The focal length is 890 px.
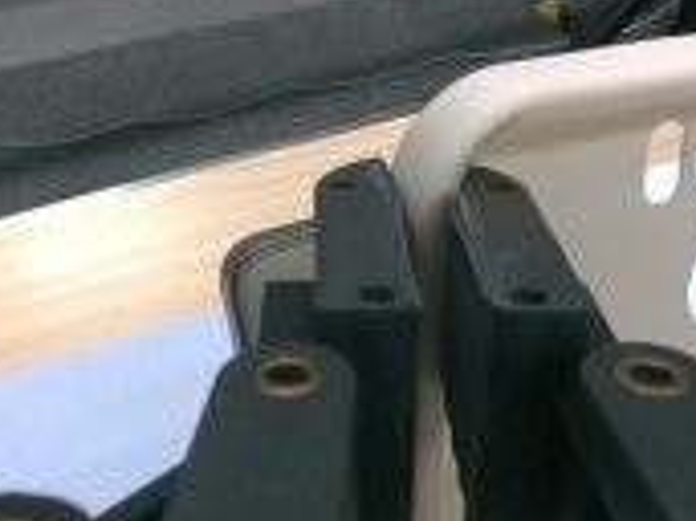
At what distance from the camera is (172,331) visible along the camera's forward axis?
0.332m

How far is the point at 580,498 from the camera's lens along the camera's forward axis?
73 mm

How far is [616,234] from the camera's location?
15.2 centimetres

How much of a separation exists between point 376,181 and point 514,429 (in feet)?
0.126

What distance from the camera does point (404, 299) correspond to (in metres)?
0.079

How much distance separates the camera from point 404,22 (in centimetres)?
168.6

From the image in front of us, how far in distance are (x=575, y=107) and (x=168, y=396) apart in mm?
230

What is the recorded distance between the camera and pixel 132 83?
1535 mm

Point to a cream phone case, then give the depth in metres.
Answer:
(681, 217), 0.158 metres

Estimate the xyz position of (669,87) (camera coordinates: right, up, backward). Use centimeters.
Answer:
(4.4, 2.4, -11.9)

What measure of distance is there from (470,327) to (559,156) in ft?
0.175

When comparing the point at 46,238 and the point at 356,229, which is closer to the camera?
the point at 356,229

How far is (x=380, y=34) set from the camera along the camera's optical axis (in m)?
1.656

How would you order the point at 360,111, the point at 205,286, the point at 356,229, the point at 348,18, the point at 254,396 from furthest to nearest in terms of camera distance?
the point at 348,18, the point at 360,111, the point at 205,286, the point at 356,229, the point at 254,396

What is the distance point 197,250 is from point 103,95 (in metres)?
1.216

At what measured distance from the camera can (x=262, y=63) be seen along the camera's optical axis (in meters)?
1.587

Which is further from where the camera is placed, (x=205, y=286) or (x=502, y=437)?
(x=205, y=286)

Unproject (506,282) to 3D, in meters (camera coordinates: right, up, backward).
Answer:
(0.014, -0.002, -0.080)
